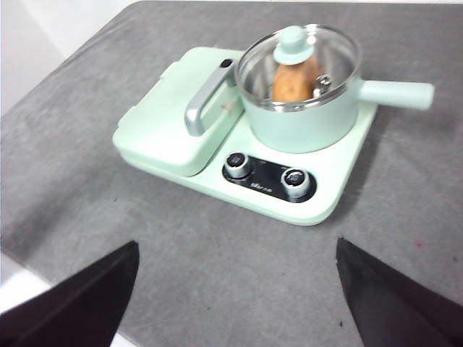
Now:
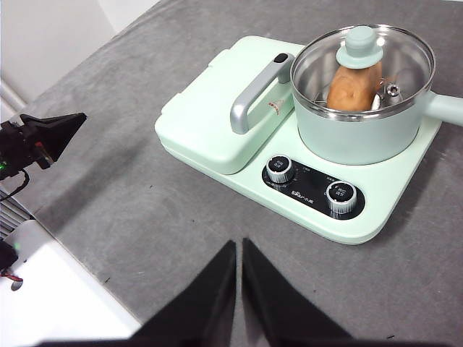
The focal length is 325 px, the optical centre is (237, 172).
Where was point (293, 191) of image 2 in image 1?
[252, 184]
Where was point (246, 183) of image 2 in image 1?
[207, 182]
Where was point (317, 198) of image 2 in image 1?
[274, 186]
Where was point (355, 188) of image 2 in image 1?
[307, 172]
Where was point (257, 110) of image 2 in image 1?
[210, 113]
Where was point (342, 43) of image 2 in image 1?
[278, 44]
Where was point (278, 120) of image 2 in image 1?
[231, 120]
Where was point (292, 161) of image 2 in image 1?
[248, 156]
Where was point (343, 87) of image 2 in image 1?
[284, 82]
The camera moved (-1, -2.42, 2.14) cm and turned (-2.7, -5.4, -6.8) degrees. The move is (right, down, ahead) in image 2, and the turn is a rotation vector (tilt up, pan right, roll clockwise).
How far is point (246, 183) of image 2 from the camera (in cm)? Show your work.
Match in image 1: (207, 182)
Lens distortion: small
Corrected for the turn = (207, 182) rotated by (2.7, 5.4, 6.8) degrees = (238, 165)
Shift in y = 165 - 183 = -18 px
Pixels from centre = 165 - 172 = -7 px
Depth = (focal length · move down - pixels from centre · move ahead) / shift = (325 · (-2.42) - (-7) · 2.14) / (-18) = (-786.5 - (-14.98)) / (-18) = -771.52 / (-18) = 42.9 cm
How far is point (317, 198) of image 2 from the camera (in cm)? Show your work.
Match in image 1: (274, 186)
Lens distortion: small
Corrected for the turn = (274, 186) rotated by (2.7, 5.4, 6.8) degrees = (304, 177)
Shift in y = 177 - 198 = -21 px
Pixels from centre = 177 - 172 = 5 px
Depth = (focal length · move down - pixels from centre · move ahead) / shift = (325 · (-2.42) - 5 · 2.14) / (-21) = (-786.5 - 10.7) / (-21) = -797.2 / (-21) = 38.0 cm
